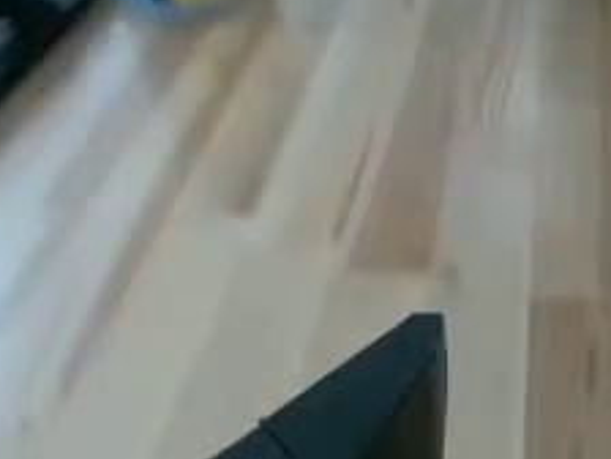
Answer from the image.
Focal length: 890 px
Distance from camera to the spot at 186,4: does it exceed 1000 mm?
No.
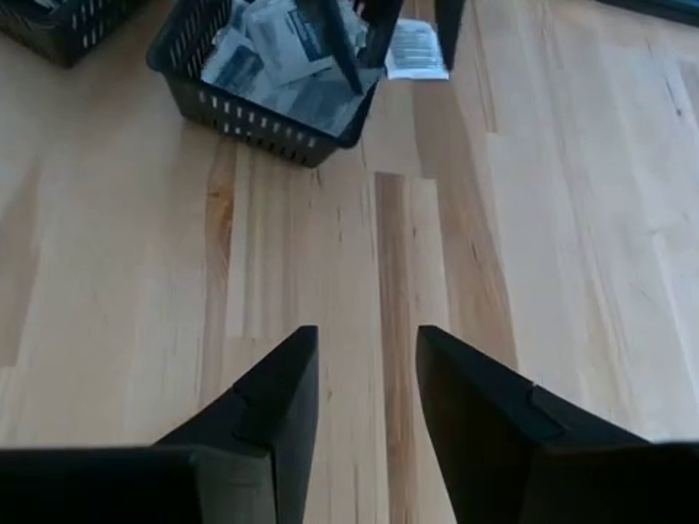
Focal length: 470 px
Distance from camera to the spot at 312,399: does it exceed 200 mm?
No.
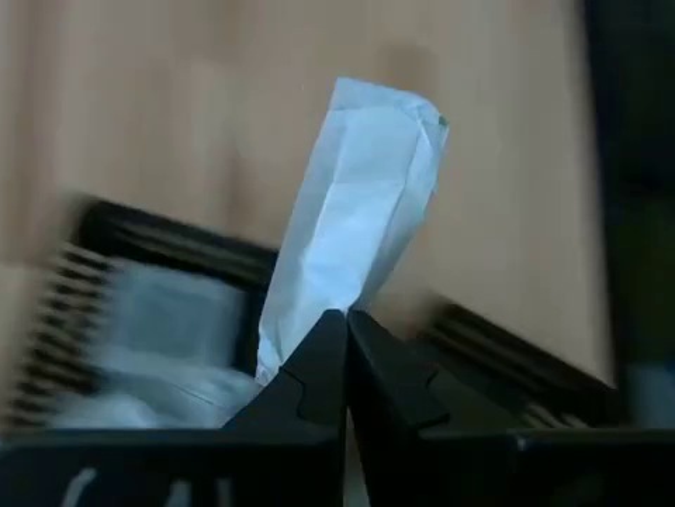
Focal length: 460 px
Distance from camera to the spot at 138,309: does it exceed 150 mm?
Yes.
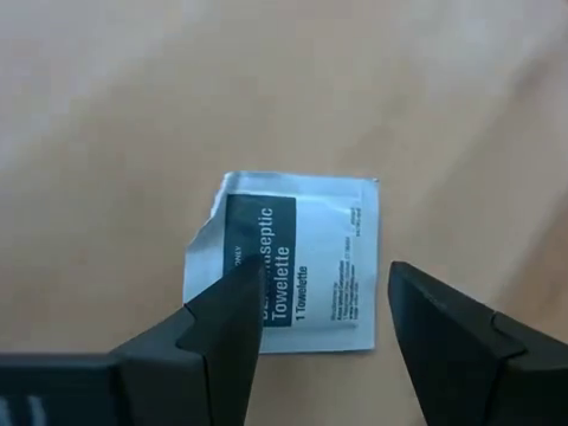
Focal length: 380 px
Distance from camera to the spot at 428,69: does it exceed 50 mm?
Yes.
